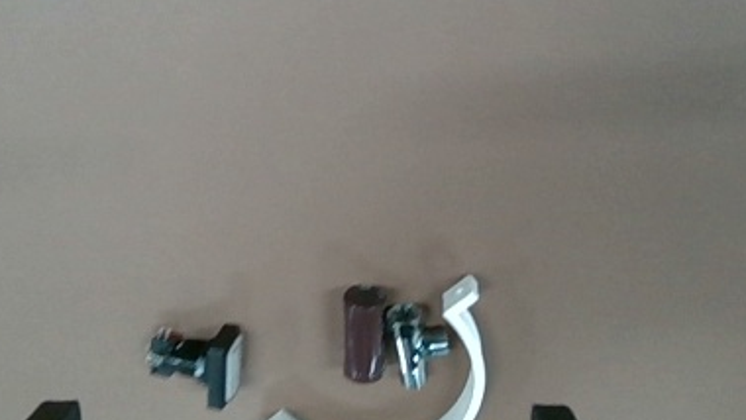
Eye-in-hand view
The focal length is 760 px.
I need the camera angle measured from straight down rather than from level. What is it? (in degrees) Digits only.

24

